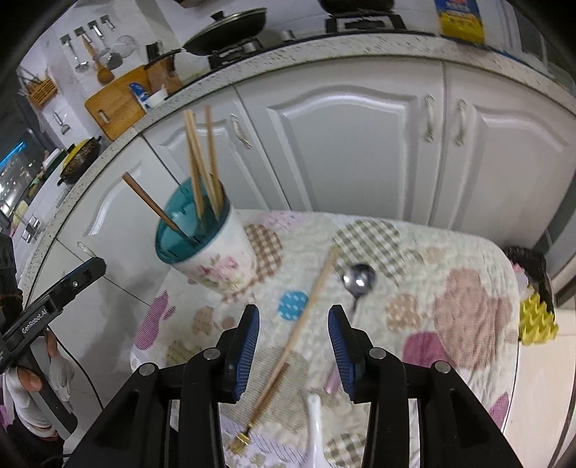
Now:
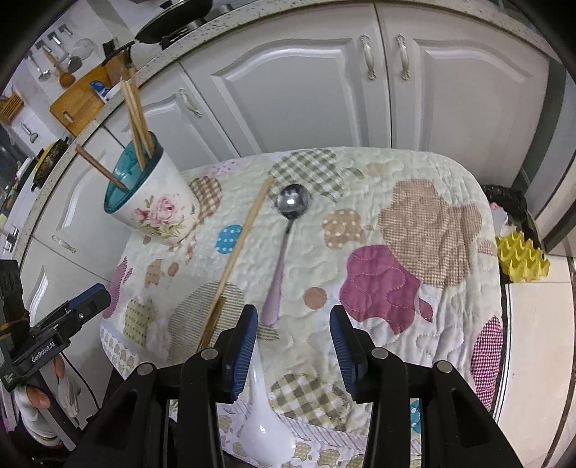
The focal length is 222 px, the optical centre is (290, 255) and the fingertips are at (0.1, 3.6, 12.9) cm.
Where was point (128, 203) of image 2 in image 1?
[192, 259]
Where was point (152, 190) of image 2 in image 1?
[218, 249]
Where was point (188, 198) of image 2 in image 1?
[249, 253]
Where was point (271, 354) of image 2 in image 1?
[331, 417]
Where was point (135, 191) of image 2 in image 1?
[202, 249]
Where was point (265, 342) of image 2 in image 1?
[327, 408]
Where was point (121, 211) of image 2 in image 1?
[183, 264]
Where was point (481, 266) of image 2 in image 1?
[504, 353]
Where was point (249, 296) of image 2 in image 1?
[313, 366]
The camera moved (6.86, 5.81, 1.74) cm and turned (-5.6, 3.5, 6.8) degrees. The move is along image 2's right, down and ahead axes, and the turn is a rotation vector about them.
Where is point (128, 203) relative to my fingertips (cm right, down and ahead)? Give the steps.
Same point in image 1: (192, 259)
Lens distortion: too large to triangulate
Depth ≈ 20.6 cm
Right of the camera ≈ -19.1 cm
Down from the camera ≈ -6.2 cm
From the fingertips = (right, down, depth) - fingertips = (-19.1, -6.2, 20.6) - (0.1, 3.6, 12.9) = (-19.2, -9.8, 7.7) cm
If I closed now, would that point be between the fingertips? no
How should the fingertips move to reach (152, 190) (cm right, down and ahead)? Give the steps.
Same point in image 1: (218, 249)
Lens distortion: too large to triangulate
Depth ≈ 22.0 cm
Right of the camera ≈ -16.5 cm
Down from the camera ≈ -7.8 cm
From the fingertips = (right, down, depth) - fingertips = (-16.5, -7.8, 22.0) - (0.1, 3.6, 12.9) = (-16.6, -11.4, 9.1) cm
If I closed now, would that point be between the fingertips? no
